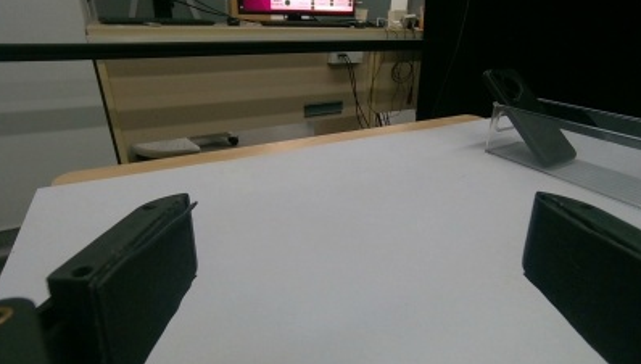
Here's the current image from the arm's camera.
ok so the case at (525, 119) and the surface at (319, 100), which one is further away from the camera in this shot surface at (319, 100)
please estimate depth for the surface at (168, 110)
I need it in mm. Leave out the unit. 1392
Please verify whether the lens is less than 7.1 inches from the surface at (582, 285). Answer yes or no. Yes.
